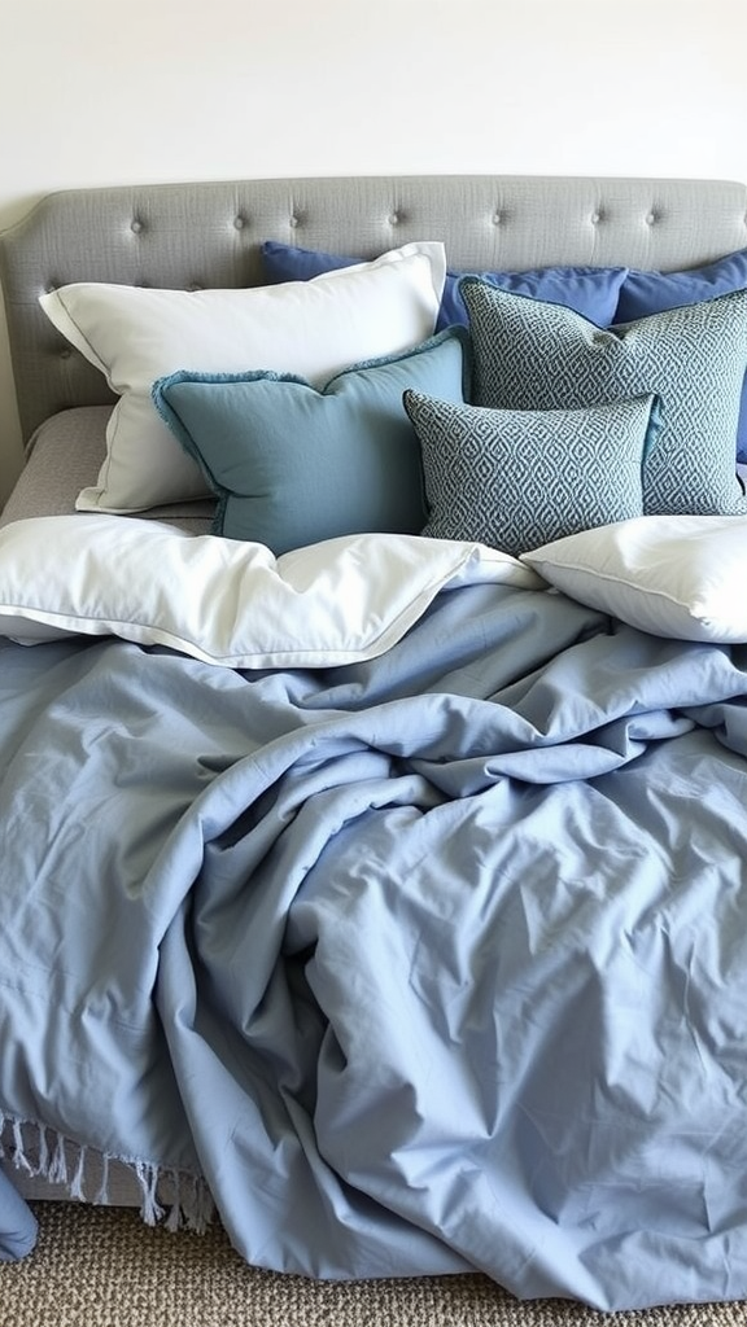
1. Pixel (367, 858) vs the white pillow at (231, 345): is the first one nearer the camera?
yes
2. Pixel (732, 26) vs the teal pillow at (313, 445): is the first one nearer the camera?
no
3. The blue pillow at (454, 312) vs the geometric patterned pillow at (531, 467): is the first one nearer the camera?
no
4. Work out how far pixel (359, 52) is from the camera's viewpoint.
363.2 centimeters
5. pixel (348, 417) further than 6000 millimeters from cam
no
